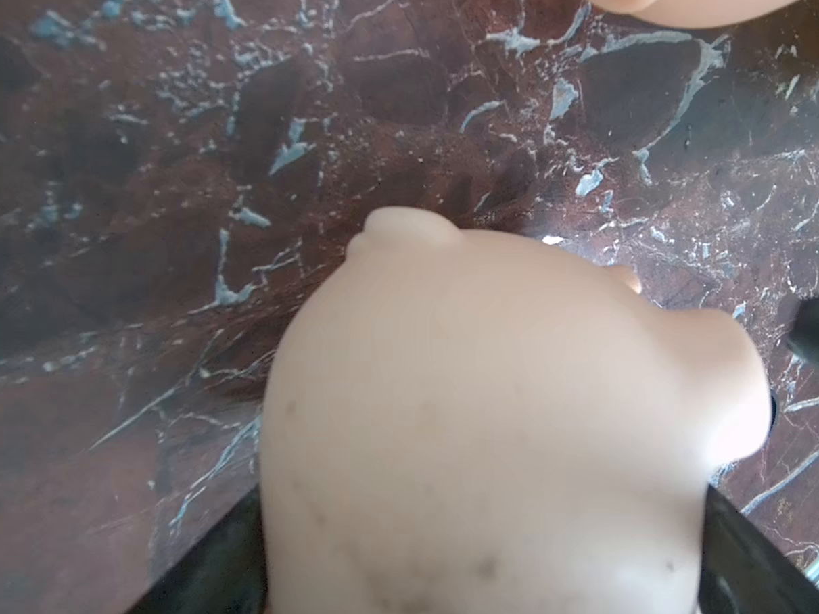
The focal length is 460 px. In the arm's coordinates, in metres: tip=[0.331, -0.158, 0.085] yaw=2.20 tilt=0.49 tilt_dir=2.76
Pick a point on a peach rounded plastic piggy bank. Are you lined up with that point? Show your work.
Peach rounded plastic piggy bank: pixel (504, 420)
Going straight down, the gripper lands at: (477, 503)
Offset right in the image: about -0.003 m
Offset up in the image: about 0.030 m
Image right, in the arm's axes = (cos(yaw), sin(yaw)) = (cos(2.20), sin(2.20)) = (-0.589, 0.808)
Image up, in the arm's axes = (-sin(yaw), cos(yaw)) = (-0.808, -0.589)
Move = offset right * image right + offset up * image up = -0.003 * (-0.589, 0.808) + 0.030 * (-0.808, -0.589) = (-0.022, -0.020) m
Target = tip + move = (0.331, -0.158) + (-0.022, -0.020) = (0.309, -0.178) m
Distance to move = sqrt((-0.022)^2 + (-0.020)^2) = 0.030 m
Lined up (within 0.02 m)? 0.030 >= 0.02, so no
